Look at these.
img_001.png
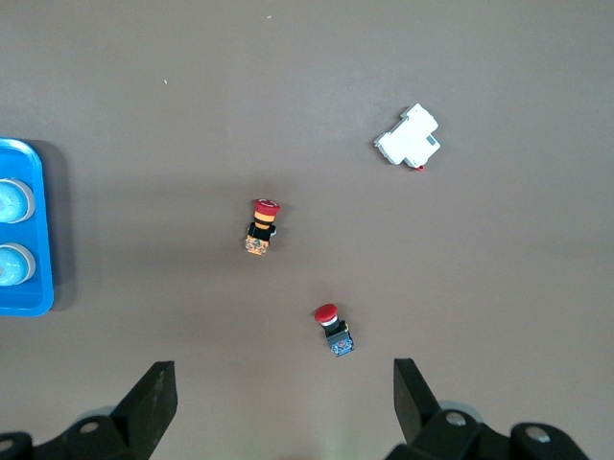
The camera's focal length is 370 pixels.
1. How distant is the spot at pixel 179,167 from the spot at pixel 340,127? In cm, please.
My estimate is 24.1 centimetres.
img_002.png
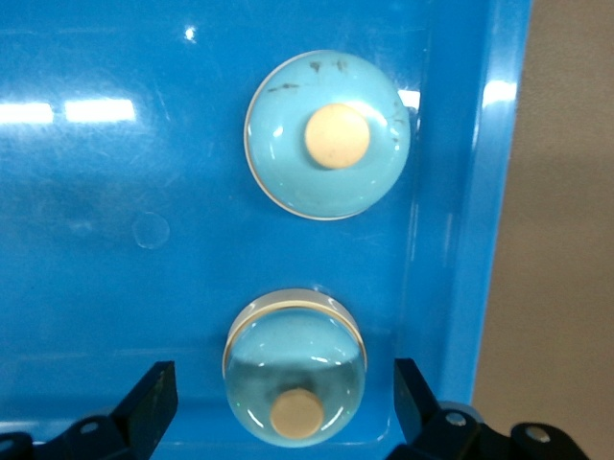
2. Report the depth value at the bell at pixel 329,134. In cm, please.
Looks like 11.4 centimetres.
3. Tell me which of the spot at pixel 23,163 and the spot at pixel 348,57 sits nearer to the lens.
The spot at pixel 348,57 sits closer.
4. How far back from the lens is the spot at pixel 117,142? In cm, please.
I'd estimate 15.2 centimetres.
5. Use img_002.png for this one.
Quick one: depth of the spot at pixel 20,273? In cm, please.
Roughly 16.2 centimetres.
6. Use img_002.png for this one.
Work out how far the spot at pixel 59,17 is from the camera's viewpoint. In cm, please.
It's 14.1 centimetres away.
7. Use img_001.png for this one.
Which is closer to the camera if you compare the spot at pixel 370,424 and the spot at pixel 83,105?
The spot at pixel 83,105 is closest.
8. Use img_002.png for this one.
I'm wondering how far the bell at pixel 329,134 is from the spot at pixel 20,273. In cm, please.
Around 15.0 centimetres.
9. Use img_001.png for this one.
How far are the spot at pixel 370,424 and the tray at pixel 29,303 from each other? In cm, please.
roughly 59.1 centimetres
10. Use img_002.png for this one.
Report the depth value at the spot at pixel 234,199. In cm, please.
Its depth is about 15.9 centimetres.
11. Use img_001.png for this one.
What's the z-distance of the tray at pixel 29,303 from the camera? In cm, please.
Approximately 56.2 centimetres.
